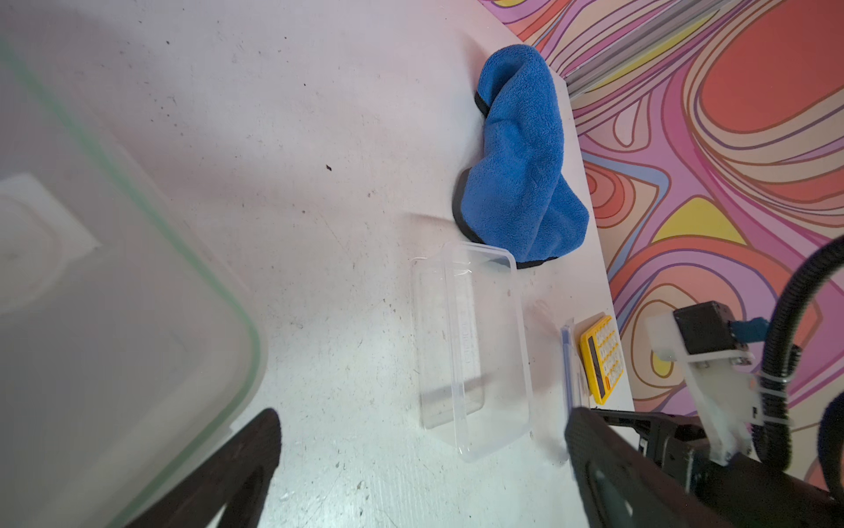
Question: Measure the sideways offset of the blue cloth at [520, 211] from the jaws. Tell me briefly.
Answer: Something like 10.3 cm right.

Question: Can you see if the yellow calculator is left of the fingertips?
Answer: no

Question: How much more must the gripper move forward for its fingers to be level with the yellow calculator? Tell me briefly.
Answer: Around 24.9 cm to go.

Question: Measured only along the gripper's pointing direction, how far away from the fingertips is the blue cloth at [520, 211]? Tell me briefly.
Answer: Approximately 24.1 cm.

